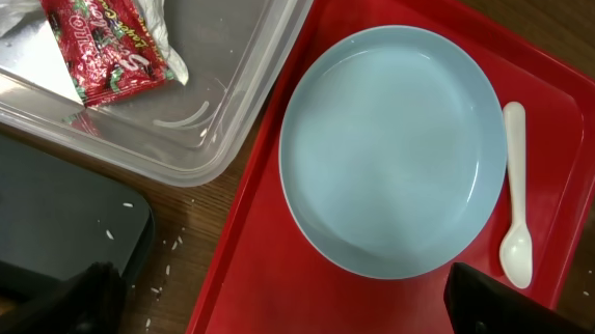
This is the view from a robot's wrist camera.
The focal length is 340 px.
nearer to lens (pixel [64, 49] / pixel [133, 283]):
pixel [64, 49]
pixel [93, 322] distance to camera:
0.081 m
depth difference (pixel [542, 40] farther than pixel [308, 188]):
0.051 m
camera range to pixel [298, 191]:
0.249 m
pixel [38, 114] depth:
0.202 m
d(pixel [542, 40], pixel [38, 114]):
0.400 m
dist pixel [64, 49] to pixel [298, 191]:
0.172 m
